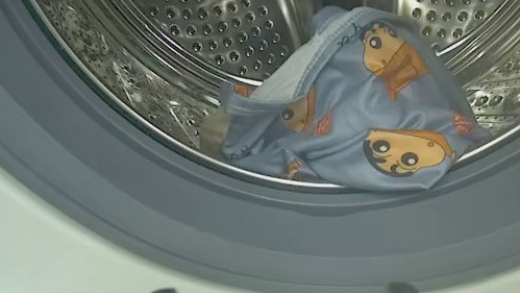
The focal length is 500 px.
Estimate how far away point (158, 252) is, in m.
0.217
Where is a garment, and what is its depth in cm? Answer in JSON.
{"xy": [358, 121], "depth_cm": 27.5}
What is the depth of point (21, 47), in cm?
19.3
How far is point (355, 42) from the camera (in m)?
0.281
